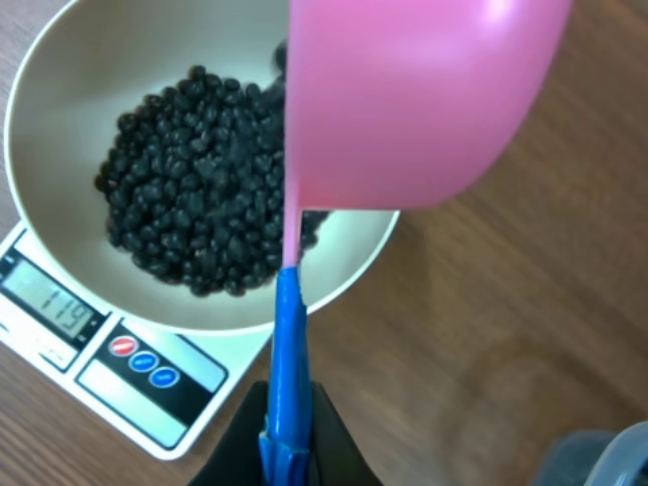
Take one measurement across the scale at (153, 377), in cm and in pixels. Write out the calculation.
Actual span ≈ 15.2 cm
Edge pixels: (3, 242), (223, 401)
Span in the image = √((223 − 3)² + (401 − 242)²) = 271 px
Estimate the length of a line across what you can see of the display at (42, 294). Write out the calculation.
Actual span ≈ 5.0 cm
Edge pixels: (12, 272), (83, 325)
Span in the image = √((83 − 12)² + (325 − 272)²) = 89 px
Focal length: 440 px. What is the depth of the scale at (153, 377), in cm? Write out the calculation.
Distance from the camera = focal length × actual span ÷ span in the image = 440 × 15.2 ÷ 271 = 24.7 cm
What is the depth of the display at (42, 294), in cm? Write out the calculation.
Distance from the camera = focal length × actual span ÷ span in the image = 440 × 5.0 ÷ 89 = 24.7 cm
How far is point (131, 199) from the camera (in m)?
0.226
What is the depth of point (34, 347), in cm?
23.7
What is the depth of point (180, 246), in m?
0.220
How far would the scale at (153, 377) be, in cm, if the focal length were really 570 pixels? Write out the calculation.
Distance from the camera = focal length × actual span ÷ span in the image = 570 × 15.2 ÷ 271 = 32.0 cm
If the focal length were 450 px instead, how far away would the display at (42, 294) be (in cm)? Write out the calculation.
Distance from the camera = focal length × actual span ÷ span in the image = 450 × 5.0 ÷ 89 = 25.3 cm
